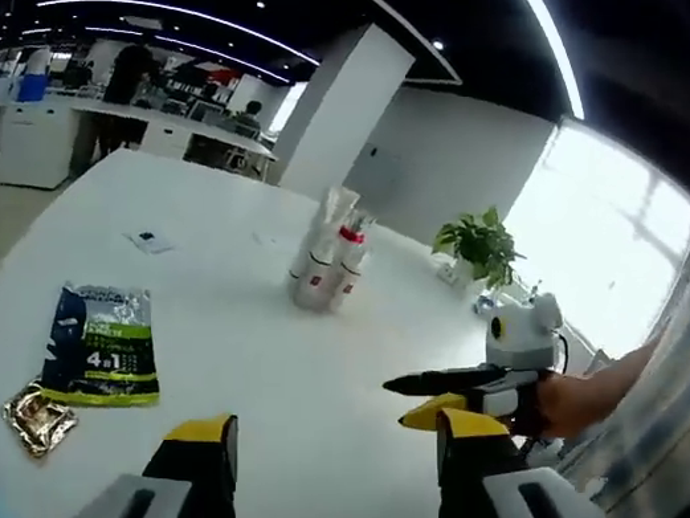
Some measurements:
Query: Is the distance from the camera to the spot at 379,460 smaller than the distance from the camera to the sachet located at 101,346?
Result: no
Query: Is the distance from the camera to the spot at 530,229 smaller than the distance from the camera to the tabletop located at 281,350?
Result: no
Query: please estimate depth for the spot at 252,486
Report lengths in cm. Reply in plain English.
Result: The range from the camera to the spot at 252,486 is 15.2 cm.
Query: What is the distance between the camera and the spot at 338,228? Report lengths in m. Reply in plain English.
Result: The estimated depth of the spot at 338,228 from the camera is 0.418 m.
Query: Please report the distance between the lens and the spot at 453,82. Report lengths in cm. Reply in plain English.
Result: The estimated depth of the spot at 453,82 from the camera is 274.5 cm.
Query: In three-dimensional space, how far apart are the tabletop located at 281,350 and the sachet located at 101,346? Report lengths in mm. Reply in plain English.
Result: The vector from the tabletop located at 281,350 to the sachet located at 101,346 has a length of 207 mm.
